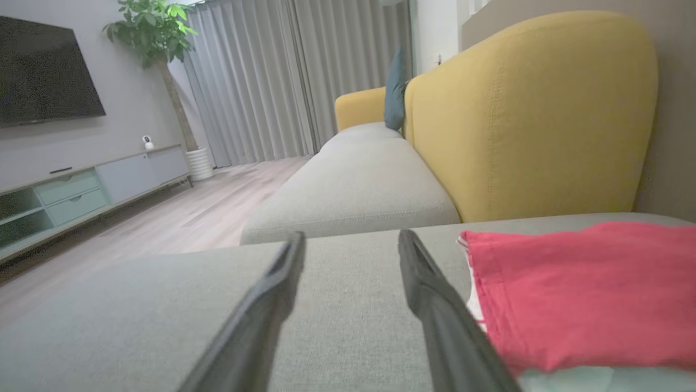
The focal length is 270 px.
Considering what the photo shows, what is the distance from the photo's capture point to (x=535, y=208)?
0.512 metres

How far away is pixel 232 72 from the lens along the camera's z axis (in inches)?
140.16

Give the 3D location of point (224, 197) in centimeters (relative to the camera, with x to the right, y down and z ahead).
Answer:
(-111.3, -17.8, 239.1)

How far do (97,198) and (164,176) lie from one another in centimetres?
73.0

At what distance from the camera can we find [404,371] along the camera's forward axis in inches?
8.12

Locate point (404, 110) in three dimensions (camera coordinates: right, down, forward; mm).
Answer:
(353, -678, 1695)

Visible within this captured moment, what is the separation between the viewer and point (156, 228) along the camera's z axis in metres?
1.904

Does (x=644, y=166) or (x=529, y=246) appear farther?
(x=644, y=166)

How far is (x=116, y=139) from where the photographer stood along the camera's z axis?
2.450m

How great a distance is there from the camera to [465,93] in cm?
55.3

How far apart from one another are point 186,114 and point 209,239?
2764 mm

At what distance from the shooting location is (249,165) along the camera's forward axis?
385.6 cm

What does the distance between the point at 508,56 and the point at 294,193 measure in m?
0.586

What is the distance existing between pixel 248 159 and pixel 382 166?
140.53 inches

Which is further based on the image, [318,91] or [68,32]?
[318,91]

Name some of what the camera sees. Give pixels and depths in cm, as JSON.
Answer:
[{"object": "TV cabinet", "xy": [82, 191], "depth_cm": 187.0}, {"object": "plant", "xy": [158, 38], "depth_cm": 269.8}, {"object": "garment", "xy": [587, 294], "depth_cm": 18.1}]

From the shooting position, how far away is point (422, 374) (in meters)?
0.201

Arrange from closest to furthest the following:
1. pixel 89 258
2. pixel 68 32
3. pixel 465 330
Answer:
pixel 465 330 → pixel 89 258 → pixel 68 32
